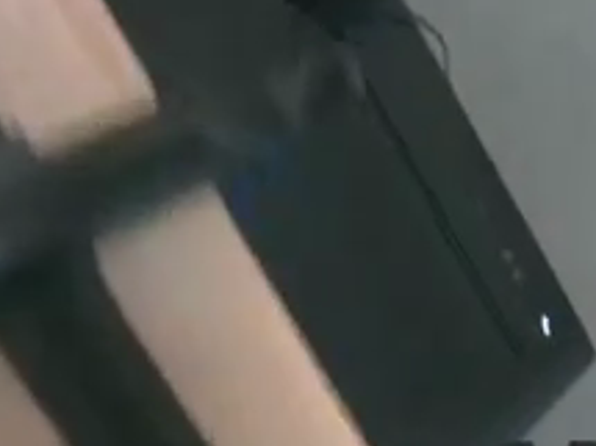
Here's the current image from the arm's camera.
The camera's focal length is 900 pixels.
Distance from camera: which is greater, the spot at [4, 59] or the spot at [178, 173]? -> Farther: the spot at [4, 59]
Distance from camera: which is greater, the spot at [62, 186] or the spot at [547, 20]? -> Farther: the spot at [547, 20]
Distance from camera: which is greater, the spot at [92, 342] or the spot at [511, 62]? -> Farther: the spot at [511, 62]
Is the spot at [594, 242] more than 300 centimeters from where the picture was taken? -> No
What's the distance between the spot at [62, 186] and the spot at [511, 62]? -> Looks like 110 centimeters.
